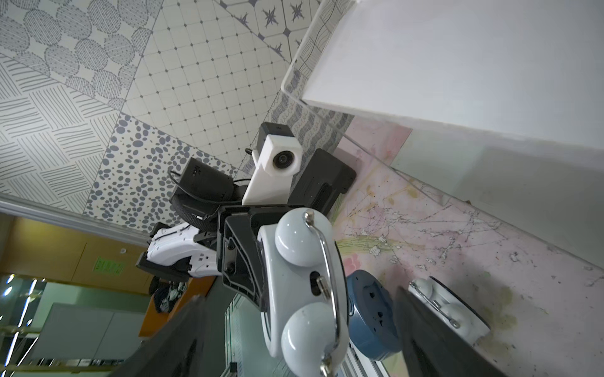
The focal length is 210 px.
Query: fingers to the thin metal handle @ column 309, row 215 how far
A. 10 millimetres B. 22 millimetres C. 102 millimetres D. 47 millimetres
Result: D
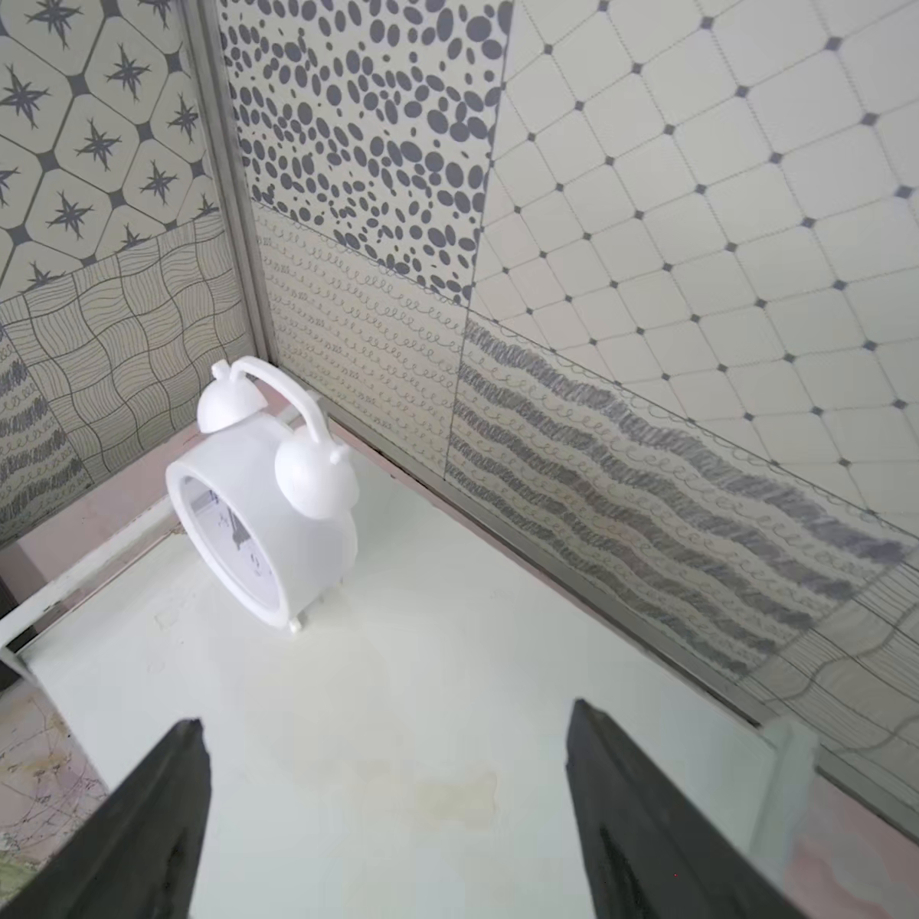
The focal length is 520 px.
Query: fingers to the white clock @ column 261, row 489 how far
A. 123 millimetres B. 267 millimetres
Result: A
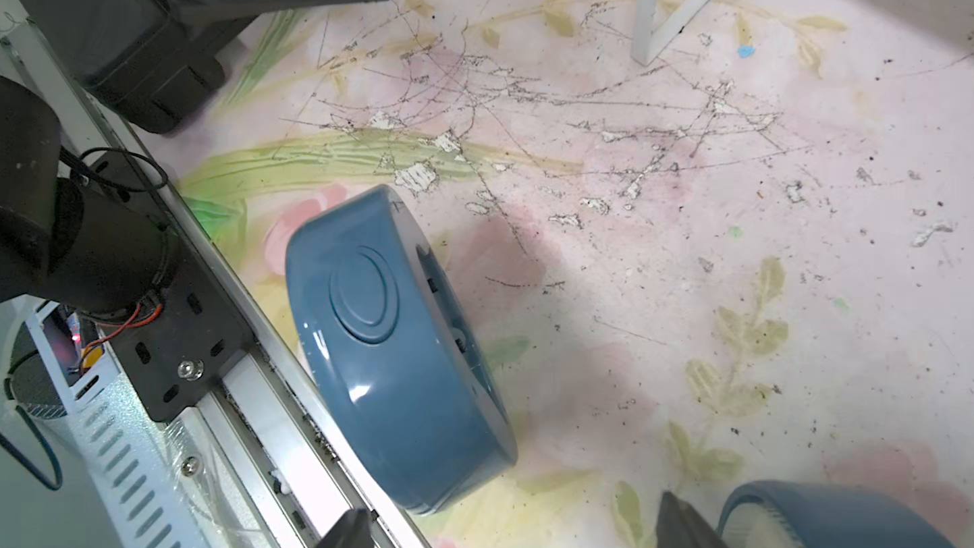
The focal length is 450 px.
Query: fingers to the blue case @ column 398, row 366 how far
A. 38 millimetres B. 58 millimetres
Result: B
